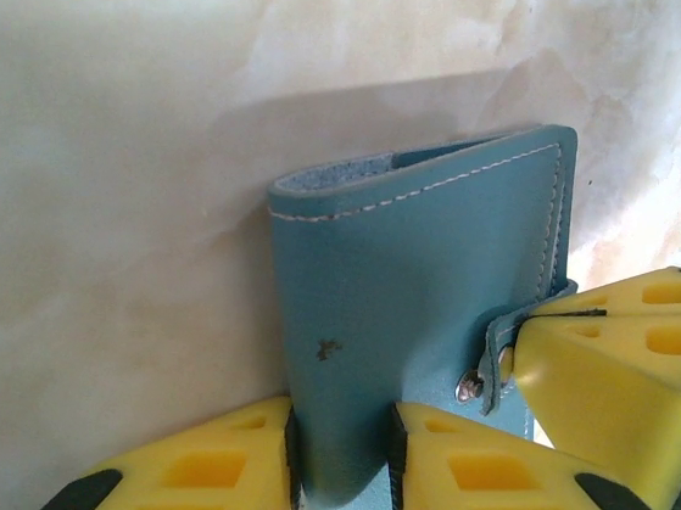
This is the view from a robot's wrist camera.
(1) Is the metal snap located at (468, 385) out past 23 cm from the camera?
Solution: no
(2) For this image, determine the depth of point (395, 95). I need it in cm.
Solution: 8.5 cm
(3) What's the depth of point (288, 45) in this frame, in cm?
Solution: 7.0 cm
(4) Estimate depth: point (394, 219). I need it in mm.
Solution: 75 mm
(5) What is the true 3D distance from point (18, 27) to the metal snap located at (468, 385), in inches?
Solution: 3.9 in
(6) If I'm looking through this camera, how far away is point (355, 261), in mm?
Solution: 73 mm
